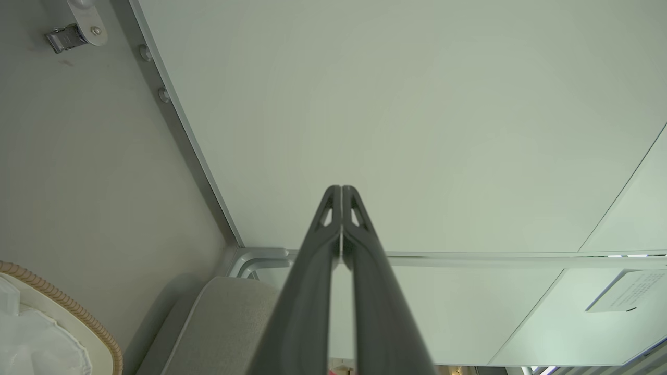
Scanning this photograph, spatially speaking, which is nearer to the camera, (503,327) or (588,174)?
(588,174)

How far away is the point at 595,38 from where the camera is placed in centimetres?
42.9

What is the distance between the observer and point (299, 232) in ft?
2.675

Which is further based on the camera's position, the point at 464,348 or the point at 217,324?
the point at 464,348

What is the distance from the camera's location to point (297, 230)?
814 mm

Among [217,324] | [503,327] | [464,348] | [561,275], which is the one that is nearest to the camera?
[217,324]

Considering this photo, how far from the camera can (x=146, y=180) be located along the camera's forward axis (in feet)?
1.922

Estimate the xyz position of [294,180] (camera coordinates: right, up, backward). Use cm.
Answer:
(-10.6, -0.4, -69.7)

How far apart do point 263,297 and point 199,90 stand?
0.522m

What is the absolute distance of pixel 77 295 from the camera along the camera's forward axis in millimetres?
423

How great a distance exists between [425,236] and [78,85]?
0.889 metres

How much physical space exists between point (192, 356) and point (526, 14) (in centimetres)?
91.4

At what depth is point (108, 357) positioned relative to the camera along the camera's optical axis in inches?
13.68

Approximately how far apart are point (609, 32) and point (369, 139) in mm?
479

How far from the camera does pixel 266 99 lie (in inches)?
22.42

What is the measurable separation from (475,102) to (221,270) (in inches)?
35.84

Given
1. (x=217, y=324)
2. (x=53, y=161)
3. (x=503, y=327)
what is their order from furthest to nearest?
(x=503, y=327), (x=217, y=324), (x=53, y=161)

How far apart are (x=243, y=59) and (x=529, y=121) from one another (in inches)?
24.26

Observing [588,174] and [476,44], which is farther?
[588,174]

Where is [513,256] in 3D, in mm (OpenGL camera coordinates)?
(557, -241, -774)

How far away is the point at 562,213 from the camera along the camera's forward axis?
66.6cm

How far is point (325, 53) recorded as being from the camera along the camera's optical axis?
50.3 cm

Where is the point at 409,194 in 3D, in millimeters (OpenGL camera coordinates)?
(206, -42, -689)
